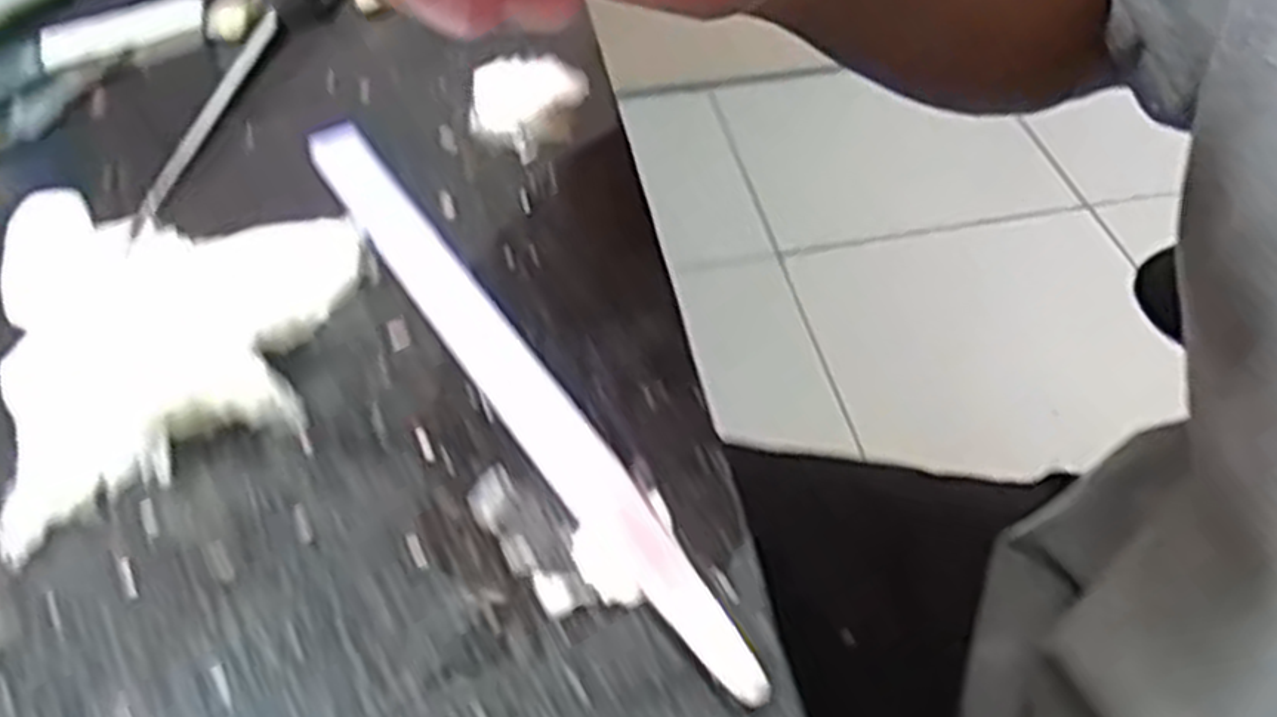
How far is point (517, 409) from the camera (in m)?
0.182
